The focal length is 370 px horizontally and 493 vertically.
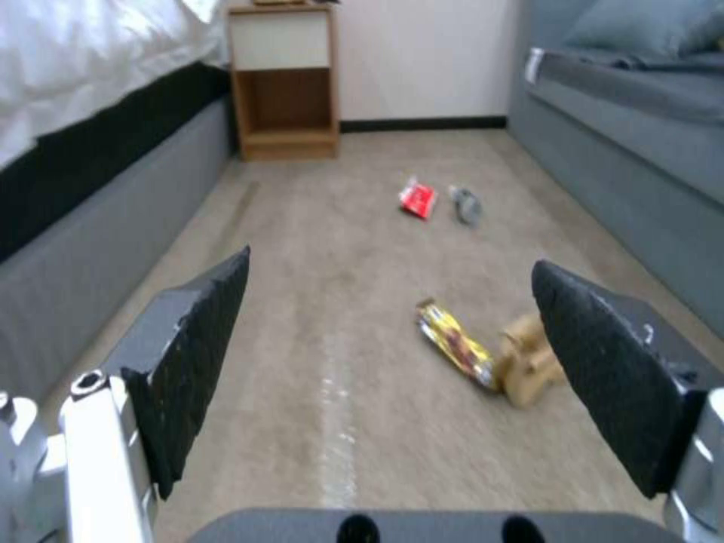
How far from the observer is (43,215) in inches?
25.35

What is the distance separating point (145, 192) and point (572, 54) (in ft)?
4.285

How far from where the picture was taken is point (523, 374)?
0.608m

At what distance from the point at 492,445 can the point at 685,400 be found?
534 mm

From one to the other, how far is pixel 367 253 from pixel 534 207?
581 millimetres

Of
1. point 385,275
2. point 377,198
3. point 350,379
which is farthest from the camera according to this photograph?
point 377,198

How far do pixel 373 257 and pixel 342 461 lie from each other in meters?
0.496

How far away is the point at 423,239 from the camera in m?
1.051

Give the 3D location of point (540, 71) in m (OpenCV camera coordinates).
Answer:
(0.670, -0.558, 1.356)

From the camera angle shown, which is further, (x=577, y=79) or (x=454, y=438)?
(x=577, y=79)

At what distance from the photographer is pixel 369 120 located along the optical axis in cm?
184.4

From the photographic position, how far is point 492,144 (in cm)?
168.0

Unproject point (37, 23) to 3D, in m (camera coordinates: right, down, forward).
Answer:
(-0.508, -0.291, 0.570)

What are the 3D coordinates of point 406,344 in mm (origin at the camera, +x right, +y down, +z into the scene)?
(92, 110, 735)

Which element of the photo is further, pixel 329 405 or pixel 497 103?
pixel 497 103

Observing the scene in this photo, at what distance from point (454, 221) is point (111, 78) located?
0.903m

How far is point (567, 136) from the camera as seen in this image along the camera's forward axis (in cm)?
119.6

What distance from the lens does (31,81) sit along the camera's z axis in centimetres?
56.1

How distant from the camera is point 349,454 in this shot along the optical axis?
56.0cm

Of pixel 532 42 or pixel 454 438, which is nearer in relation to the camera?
pixel 454 438

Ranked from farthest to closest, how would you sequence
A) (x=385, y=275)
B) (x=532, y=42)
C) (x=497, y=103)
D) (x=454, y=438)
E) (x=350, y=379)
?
1. (x=497, y=103)
2. (x=532, y=42)
3. (x=385, y=275)
4. (x=350, y=379)
5. (x=454, y=438)

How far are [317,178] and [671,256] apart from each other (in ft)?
3.547

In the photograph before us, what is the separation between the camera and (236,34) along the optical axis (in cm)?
136.2
